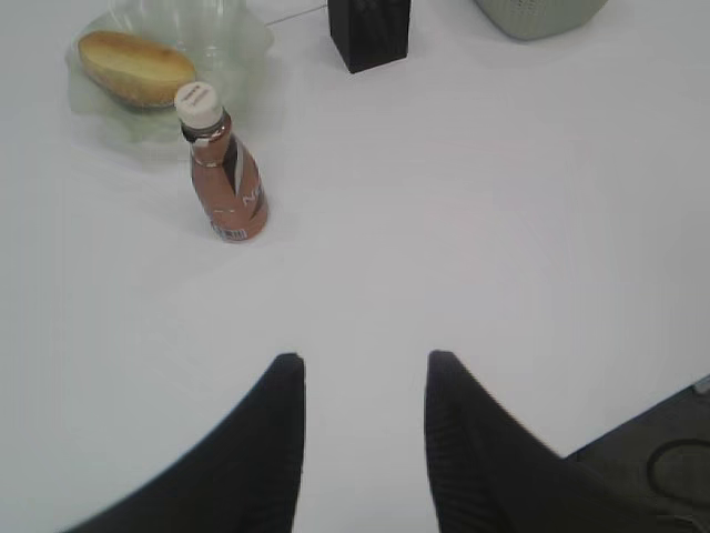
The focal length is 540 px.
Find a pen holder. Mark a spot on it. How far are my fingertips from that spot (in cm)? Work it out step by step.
Where the fingertips would meet: pixel (365, 391), depth ≈ 12.0 cm
Pen holder: pixel (368, 28), depth ≈ 58.6 cm
Forward = object depth − fingertip depth = 58.6 − 12.0 = 46.6 cm
Right of the fingertips ≈ 1.2 cm
Down from the fingertips ≈ -26.6 cm
Total distance = √(forward² + right² + down²) = √(46.6² + 1.2² + (-26.6)²) = 53.7 cm
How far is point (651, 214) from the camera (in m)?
0.535
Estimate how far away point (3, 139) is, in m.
0.589
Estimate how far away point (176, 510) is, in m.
0.065
